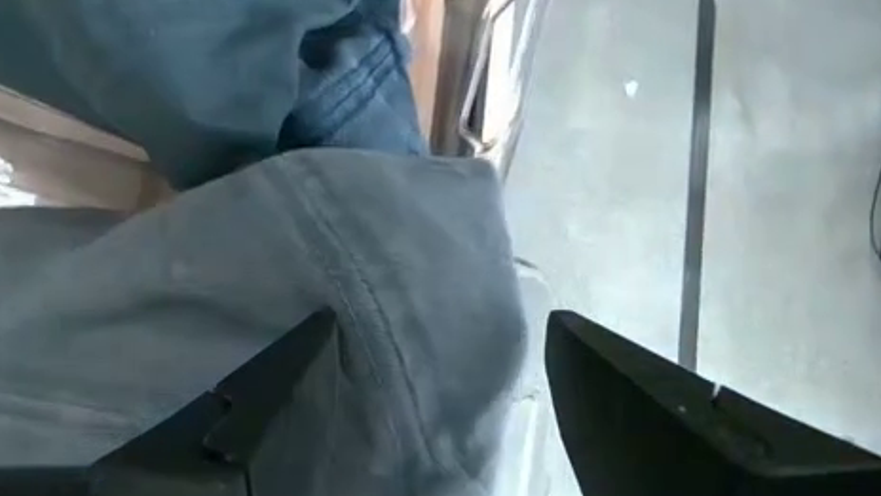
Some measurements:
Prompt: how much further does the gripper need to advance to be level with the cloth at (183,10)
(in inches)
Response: 2.5 in.

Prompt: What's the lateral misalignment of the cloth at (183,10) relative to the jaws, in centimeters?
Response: Left: 6.2 cm.

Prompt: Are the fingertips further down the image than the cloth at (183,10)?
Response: Yes.

